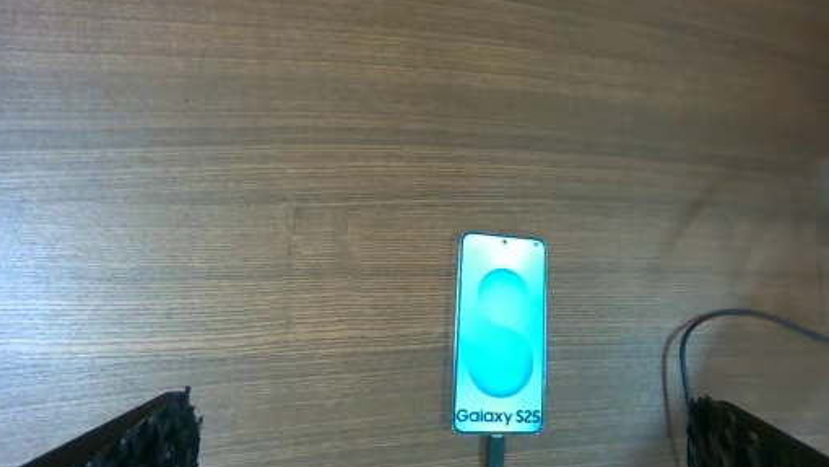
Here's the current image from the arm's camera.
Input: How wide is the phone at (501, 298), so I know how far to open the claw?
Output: about 2.7 inches
